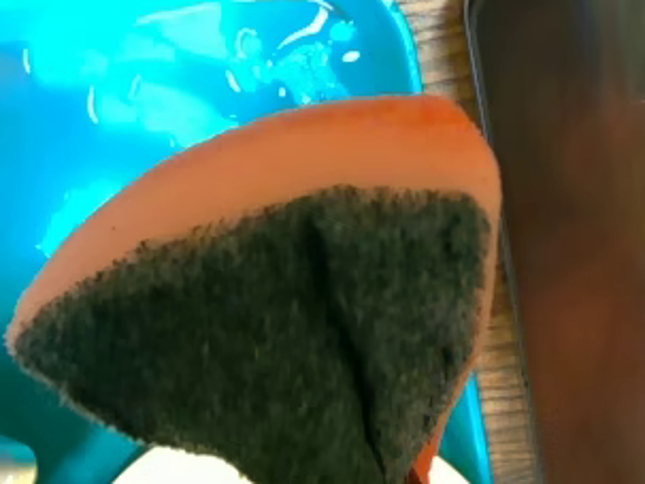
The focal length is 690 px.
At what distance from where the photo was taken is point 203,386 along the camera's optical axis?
0.07 m

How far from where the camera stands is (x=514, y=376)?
28.0cm

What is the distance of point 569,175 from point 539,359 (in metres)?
0.07

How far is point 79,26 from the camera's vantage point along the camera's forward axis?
254mm

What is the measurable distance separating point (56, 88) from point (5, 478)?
144mm

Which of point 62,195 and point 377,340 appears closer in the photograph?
point 377,340

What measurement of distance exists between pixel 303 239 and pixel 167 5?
0.21 metres

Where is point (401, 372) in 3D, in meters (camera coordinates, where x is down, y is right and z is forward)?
(0.013, 0.008, 0.069)

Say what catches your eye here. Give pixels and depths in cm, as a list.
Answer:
- orange sponge (296, 288): 6.7 cm

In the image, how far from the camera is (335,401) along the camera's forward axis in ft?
0.23

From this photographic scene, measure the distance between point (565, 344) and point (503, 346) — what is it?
25mm

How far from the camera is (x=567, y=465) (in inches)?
11.33

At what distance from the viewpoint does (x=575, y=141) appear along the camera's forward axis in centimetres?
26.0

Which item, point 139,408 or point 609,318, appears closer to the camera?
point 139,408

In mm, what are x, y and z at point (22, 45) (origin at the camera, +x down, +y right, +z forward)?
(-72, -109, 256)

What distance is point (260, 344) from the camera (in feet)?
0.22

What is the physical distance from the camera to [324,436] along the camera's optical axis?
0.07 metres
